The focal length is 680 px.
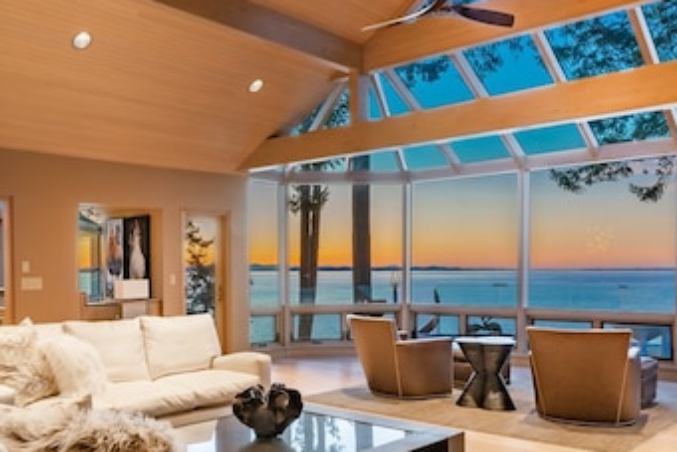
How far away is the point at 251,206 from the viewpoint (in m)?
10.1

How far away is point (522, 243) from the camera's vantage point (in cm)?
913

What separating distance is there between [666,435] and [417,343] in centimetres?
219

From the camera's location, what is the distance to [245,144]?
8972 millimetres

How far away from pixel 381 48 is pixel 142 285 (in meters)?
4.14

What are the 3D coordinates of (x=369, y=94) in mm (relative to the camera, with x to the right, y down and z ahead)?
(381, -1663, 8969)

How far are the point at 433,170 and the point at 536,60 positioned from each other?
1971mm

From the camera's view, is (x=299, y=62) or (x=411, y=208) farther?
(x=411, y=208)

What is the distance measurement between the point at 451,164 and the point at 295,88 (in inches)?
101

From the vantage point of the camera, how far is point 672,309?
26.1 ft

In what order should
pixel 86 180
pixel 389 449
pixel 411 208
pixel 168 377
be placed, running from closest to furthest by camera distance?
1. pixel 389 449
2. pixel 168 377
3. pixel 86 180
4. pixel 411 208

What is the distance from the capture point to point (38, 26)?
5775 mm

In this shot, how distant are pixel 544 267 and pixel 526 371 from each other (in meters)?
1.50

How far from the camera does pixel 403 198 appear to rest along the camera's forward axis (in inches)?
401

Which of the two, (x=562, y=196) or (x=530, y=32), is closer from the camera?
(x=530, y=32)

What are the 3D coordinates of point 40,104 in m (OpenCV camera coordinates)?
(-2.98, -1.20, 6.76)

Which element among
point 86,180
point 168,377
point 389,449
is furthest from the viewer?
point 86,180

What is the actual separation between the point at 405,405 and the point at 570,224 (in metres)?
4.01

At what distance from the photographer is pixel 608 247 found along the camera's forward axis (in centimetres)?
868

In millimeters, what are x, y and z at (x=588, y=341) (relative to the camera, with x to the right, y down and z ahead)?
(1897, 891, 5217)

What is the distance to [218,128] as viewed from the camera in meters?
8.41

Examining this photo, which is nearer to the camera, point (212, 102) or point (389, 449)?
point (389, 449)

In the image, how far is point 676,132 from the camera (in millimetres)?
7836
